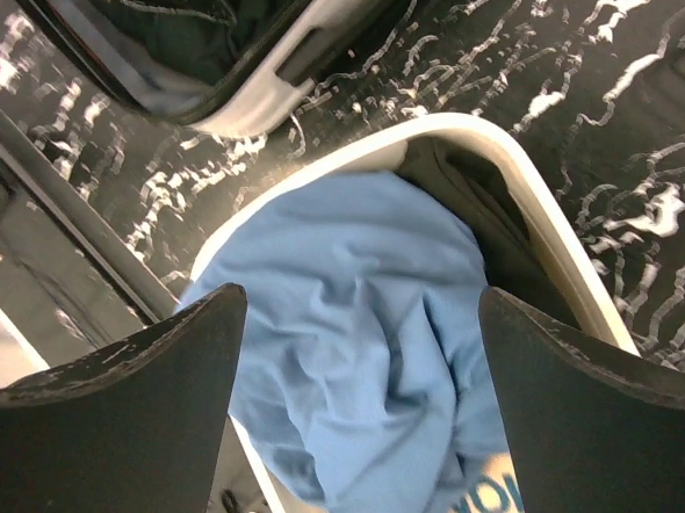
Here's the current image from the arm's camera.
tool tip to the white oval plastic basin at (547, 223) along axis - 12 cm.
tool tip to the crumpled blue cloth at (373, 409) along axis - 1 cm.
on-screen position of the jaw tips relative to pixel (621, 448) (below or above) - Above.
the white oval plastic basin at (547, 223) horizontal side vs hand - Right.
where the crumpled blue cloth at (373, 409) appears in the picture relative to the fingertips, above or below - Below.
